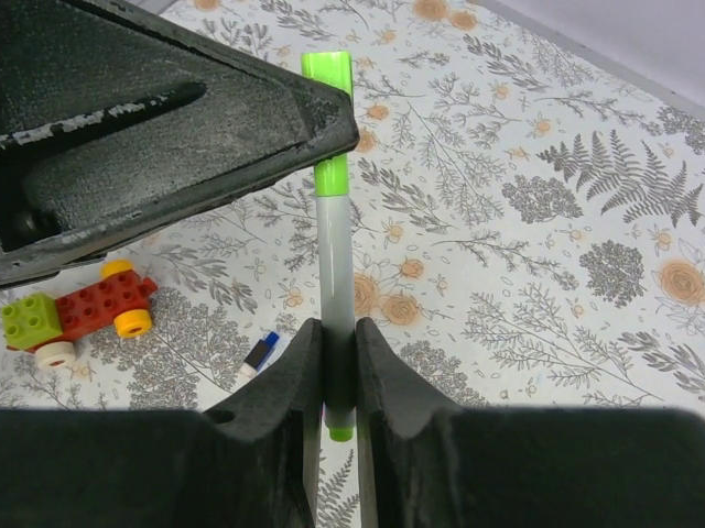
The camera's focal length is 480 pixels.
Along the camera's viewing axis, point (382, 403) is 0.082 metres out.
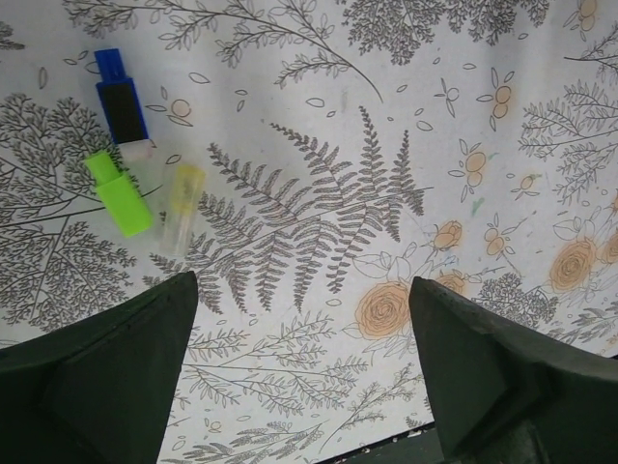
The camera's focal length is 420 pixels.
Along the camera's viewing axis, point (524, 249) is 0.268 metres out.
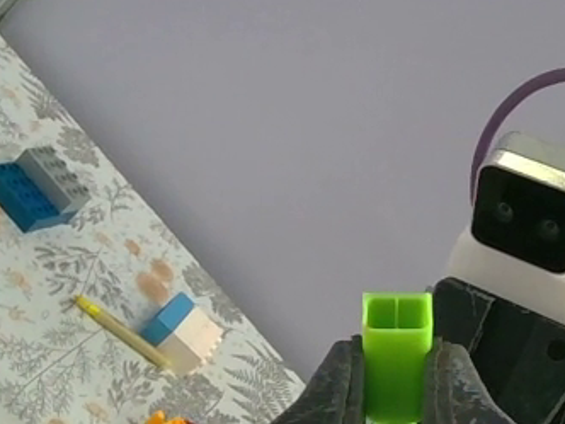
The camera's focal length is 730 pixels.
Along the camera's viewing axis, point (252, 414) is 0.748 metres out.
